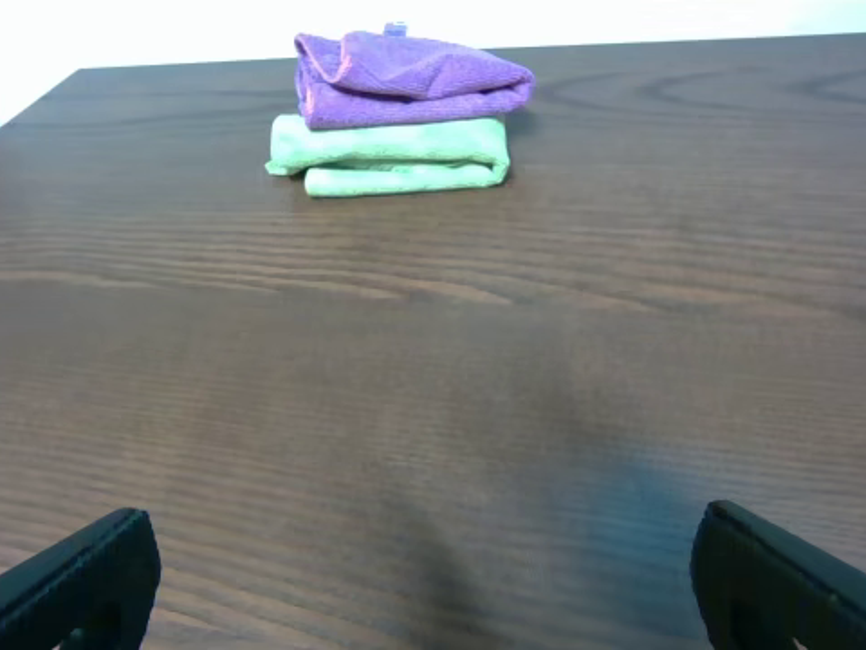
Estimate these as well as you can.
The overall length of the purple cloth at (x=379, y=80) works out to 6.1 in.
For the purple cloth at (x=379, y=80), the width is 2.1 in.
